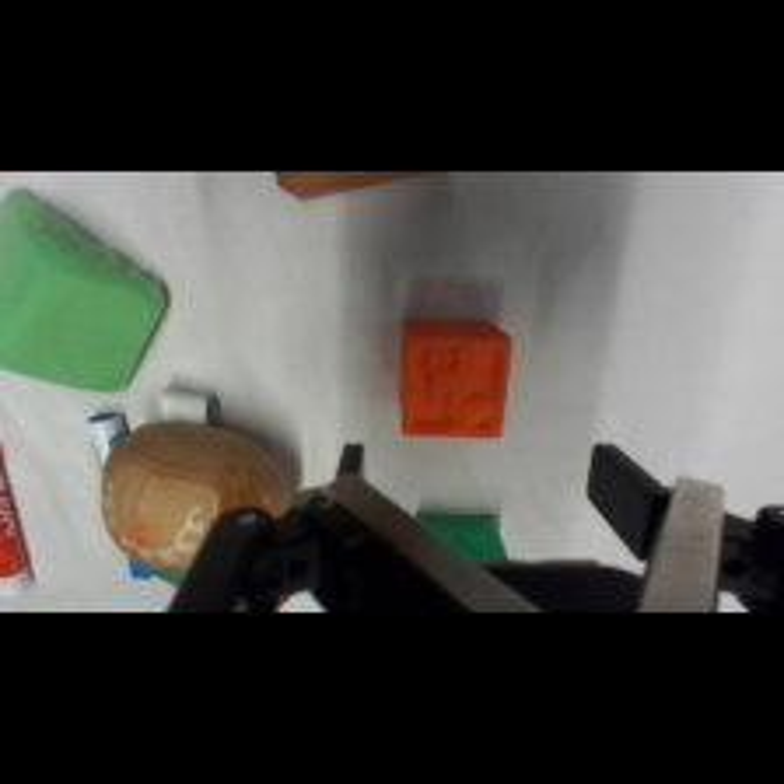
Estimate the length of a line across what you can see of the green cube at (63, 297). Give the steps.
Physical size ≈ 8.1 cm
Edges: (25, 373), (93, 239)
Size in the image = √((93 - 25)² + (373 - 239)²) = 150 px
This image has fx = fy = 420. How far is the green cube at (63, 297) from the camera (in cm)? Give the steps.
Depth = focal length × physical size / size in the image = 420 × 8.1 / 150 = 22.7 cm
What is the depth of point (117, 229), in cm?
24.2
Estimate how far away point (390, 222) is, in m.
0.240
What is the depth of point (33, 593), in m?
0.316
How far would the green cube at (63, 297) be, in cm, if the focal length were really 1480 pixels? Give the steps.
Depth = focal length × physical size / size in the image = 1480 × 8.1 / 150 = 79.9 cm
